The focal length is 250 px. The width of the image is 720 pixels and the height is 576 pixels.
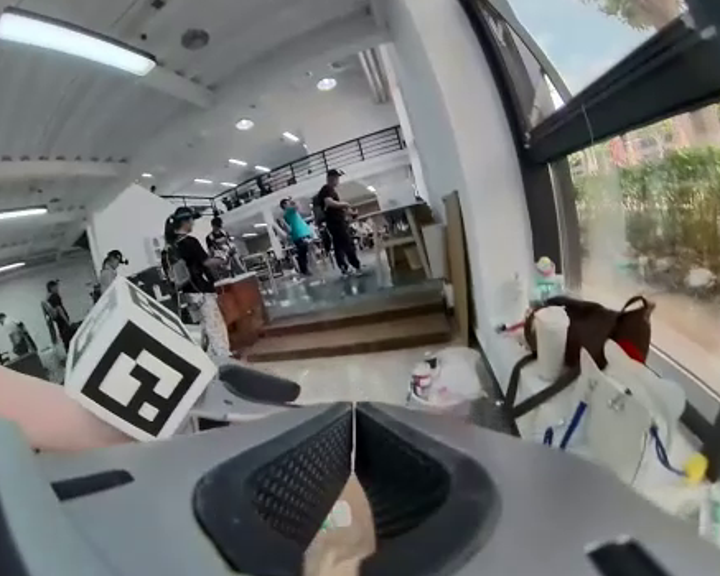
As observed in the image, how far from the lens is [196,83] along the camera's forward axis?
1801mm

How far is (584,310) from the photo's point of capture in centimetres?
54.8

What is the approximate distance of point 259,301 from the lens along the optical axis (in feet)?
8.665

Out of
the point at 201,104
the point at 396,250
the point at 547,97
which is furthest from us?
the point at 396,250

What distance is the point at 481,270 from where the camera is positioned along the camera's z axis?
101.7 centimetres

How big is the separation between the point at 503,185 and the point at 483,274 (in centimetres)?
38.3

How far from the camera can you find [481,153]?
34.92 inches

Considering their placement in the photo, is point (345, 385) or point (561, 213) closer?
point (561, 213)

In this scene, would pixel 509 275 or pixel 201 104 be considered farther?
pixel 201 104

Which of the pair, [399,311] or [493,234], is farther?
[399,311]

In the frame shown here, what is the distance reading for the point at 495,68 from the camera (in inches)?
29.70

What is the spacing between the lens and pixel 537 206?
0.874 meters

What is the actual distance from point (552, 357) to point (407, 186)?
6.420 feet

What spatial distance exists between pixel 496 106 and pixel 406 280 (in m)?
1.993

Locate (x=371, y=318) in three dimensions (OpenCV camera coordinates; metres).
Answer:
(0.100, 0.262, 2.122)

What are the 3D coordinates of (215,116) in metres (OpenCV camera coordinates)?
(-1.594, -1.900, 2.177)

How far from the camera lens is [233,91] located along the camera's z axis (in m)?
2.032

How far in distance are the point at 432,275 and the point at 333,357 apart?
3.879ft

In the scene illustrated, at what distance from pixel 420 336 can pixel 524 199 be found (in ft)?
3.694

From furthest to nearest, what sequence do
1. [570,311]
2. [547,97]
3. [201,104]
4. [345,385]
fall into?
[201,104]
[345,385]
[547,97]
[570,311]

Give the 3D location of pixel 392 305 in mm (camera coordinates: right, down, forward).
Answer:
(288, 151, 2156)

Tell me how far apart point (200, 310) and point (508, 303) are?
7.959ft

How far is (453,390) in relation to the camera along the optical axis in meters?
0.822
